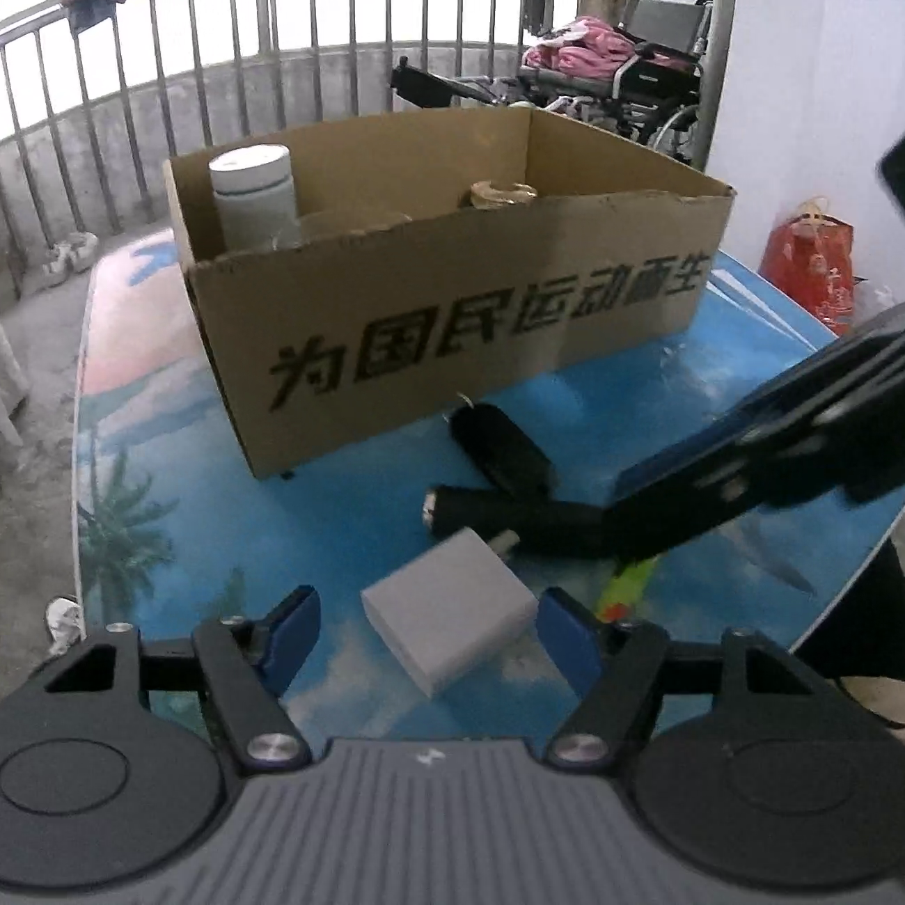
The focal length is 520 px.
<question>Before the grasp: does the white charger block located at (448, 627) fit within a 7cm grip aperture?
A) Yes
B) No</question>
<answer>A</answer>
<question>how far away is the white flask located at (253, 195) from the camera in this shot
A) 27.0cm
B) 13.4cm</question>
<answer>A</answer>
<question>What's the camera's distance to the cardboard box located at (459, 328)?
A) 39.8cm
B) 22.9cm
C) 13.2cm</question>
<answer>B</answer>
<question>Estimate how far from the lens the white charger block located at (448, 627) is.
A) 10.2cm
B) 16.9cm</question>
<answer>B</answer>
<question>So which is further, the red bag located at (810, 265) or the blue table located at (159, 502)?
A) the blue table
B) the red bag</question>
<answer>B</answer>
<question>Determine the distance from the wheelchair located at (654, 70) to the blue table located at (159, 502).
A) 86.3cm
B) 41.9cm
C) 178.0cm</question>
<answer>C</answer>
